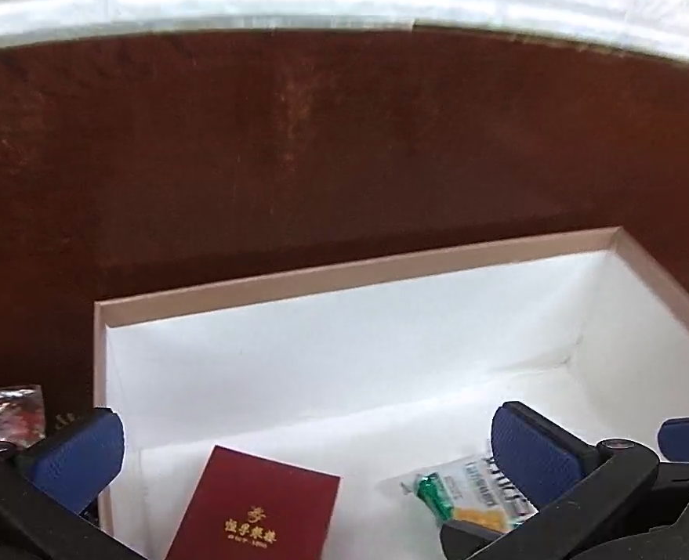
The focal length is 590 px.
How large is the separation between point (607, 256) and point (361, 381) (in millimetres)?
170

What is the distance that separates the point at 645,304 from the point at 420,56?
0.198 meters

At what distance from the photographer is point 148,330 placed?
260 millimetres

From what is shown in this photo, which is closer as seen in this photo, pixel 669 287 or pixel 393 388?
pixel 669 287

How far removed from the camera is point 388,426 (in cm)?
34.9

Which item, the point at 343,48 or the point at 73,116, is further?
the point at 343,48

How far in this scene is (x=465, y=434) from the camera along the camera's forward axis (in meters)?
0.350

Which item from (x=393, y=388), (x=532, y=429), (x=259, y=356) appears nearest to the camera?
(x=532, y=429)

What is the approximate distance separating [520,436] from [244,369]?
193 mm

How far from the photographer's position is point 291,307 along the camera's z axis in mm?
283

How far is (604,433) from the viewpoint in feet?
1.174

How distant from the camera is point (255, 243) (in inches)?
10.63

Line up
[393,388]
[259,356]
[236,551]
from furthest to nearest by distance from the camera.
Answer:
[393,388] > [259,356] > [236,551]

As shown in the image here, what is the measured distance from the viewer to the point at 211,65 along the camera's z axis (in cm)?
21.7

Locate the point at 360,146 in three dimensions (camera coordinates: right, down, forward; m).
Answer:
(0.007, -0.060, 0.259)

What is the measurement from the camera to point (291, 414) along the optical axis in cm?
33.3

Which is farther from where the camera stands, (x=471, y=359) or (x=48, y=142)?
(x=471, y=359)

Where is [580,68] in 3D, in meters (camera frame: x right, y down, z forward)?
(0.123, -0.108, 0.271)

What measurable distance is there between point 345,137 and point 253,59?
0.181 ft

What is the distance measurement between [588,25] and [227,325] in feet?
0.867

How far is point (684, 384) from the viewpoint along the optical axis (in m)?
0.290

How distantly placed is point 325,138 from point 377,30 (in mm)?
52

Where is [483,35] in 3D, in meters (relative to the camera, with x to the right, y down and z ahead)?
(0.065, -0.111, 0.246)
